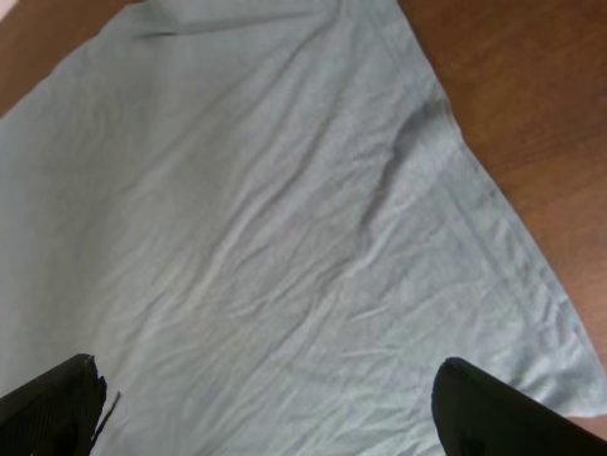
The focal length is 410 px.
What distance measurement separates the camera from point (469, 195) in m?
0.298

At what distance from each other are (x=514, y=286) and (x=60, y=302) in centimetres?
43.3

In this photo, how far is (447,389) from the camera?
3.64 inches

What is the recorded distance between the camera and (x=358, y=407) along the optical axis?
33.0 centimetres

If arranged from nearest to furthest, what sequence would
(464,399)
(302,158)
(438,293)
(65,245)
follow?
1. (464,399)
2. (438,293)
3. (302,158)
4. (65,245)

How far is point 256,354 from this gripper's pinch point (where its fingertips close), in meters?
0.274

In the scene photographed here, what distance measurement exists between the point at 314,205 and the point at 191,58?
17.5 cm

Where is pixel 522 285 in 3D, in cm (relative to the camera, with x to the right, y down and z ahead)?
(14.8, 3.9, 29.1)

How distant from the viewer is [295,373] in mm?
345

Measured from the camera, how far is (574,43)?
0.275 meters

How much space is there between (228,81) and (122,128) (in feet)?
0.402

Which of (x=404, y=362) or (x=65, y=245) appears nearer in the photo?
(x=404, y=362)

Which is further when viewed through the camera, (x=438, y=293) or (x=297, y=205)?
(x=297, y=205)

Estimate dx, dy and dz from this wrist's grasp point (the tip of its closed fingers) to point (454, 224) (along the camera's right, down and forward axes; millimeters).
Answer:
(115, -37, 208)

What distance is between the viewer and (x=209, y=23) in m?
0.354

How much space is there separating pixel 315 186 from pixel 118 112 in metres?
0.216

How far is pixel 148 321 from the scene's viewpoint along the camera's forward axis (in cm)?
39.0

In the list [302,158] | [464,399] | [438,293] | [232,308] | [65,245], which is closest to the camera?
[464,399]

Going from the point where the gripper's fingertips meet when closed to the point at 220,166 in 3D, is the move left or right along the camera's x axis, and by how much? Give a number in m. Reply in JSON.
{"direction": "left", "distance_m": 0.065}

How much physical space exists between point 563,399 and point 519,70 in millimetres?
221

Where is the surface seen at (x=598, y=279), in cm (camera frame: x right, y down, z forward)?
(18.8, 3.3, 27.8)

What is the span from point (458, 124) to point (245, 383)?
0.888 ft

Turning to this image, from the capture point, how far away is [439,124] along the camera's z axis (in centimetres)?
30.2

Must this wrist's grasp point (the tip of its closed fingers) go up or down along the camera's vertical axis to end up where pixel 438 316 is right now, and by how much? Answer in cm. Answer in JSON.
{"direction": "down", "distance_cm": 3.0}

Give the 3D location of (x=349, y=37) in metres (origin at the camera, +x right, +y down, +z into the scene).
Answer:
(0.035, -0.146, 0.318)

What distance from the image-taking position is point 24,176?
43.5 cm

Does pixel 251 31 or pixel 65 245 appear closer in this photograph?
pixel 251 31
